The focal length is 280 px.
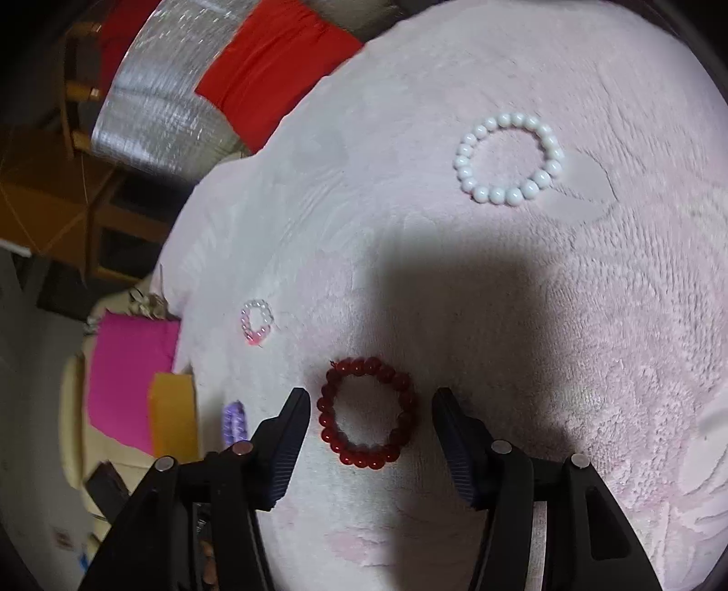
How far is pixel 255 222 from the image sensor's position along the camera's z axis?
32.0 centimetres

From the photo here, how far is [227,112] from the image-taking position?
0.549 metres

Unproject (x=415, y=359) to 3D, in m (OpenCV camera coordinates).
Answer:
(0.023, 0.019, 0.131)

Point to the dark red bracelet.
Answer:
(366, 419)

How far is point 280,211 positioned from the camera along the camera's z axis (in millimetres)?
272

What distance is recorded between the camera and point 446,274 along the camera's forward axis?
5.18 inches

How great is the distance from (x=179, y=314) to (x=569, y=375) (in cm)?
84.6

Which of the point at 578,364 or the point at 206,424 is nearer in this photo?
the point at 578,364

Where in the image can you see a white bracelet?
(509, 159)

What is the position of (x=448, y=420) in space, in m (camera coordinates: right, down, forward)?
(0.028, 0.035, 0.091)

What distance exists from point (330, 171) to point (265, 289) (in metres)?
0.123

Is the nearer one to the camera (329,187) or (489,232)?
(489,232)

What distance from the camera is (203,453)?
30.7 cm

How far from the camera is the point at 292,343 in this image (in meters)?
0.200

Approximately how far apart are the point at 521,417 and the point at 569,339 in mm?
36

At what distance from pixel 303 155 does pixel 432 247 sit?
23.4 centimetres

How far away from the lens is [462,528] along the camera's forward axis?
0.094m

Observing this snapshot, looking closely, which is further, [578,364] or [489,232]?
[489,232]

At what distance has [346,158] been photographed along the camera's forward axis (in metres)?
0.211
